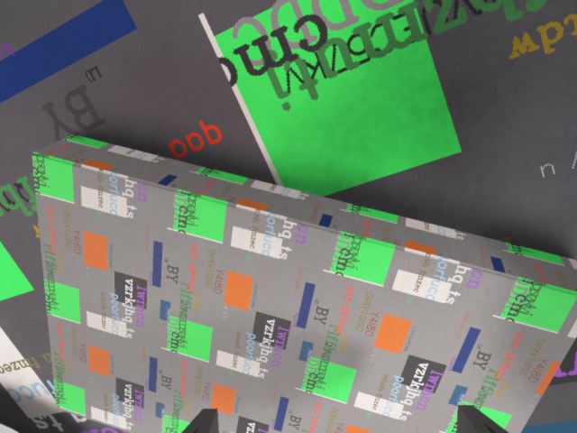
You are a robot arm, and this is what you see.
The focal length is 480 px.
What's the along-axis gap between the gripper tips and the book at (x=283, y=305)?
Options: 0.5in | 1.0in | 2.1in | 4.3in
2.1in
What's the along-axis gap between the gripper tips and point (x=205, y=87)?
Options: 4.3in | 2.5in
2.5in
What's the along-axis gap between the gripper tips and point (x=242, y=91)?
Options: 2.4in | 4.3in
2.4in
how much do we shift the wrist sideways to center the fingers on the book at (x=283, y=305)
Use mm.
18mm left
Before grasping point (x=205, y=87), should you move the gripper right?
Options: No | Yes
No
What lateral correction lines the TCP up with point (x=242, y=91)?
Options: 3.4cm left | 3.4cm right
3.4cm left
